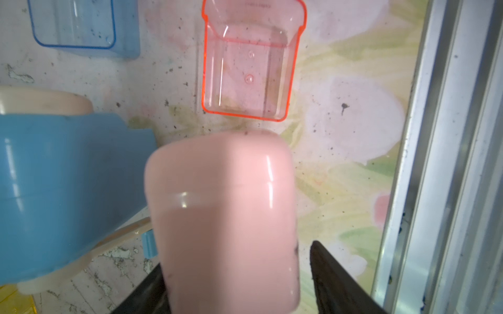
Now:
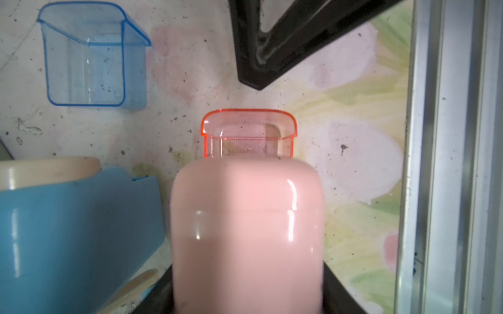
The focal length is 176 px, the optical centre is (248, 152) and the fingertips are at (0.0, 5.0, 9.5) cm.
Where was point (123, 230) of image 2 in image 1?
[119, 173]
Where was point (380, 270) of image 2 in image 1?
[369, 227]
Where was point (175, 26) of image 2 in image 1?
out of view
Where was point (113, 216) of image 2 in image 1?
[108, 157]
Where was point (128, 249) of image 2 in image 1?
[125, 192]
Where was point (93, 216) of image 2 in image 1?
[88, 153]
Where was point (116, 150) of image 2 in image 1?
[111, 102]
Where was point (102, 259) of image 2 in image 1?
[100, 196]
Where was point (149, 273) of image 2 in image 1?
[147, 220]
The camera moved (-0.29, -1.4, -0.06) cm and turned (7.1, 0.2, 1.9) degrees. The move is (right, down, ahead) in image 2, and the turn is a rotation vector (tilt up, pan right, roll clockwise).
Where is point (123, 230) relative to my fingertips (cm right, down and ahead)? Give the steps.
In image 1: (119, 173)
Lens distortion: small, but non-square pixels can throw off triangulation
Depth: about 9.2 cm
Right of the camera: about -6.5 cm
Down from the camera: about 3.8 cm
From the fingertips = (right, down, depth) - fingertips = (-6.5, 3.8, 9.2) - (0.0, 5.0, 9.5) = (-6.5, -1.2, -0.3) cm
Between the fingers? no
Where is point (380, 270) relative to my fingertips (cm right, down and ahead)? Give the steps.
In image 1: (369, 227)
Lens distortion: small, but non-square pixels can throw off triangulation
Depth: about 13.2 cm
Right of the camera: about 10.0 cm
Down from the camera: about 8.3 cm
From the fingertips = (right, down, depth) - fingertips = (10.0, 8.3, 13.2) - (0.0, 5.0, 9.5) = (10.0, 3.3, 3.7) cm
Between the fingers? no
